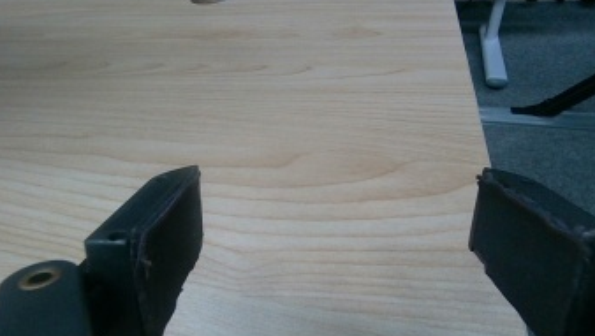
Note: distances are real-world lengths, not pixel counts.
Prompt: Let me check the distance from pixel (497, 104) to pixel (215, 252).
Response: 52.6 inches.

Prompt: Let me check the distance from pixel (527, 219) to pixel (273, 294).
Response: 3.7 inches.

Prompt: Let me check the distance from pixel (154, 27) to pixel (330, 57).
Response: 7.4 inches.

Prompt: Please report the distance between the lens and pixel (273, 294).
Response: 5.6 inches.

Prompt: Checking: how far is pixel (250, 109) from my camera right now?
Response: 9.5 inches.

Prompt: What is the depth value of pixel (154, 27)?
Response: 14.5 inches.

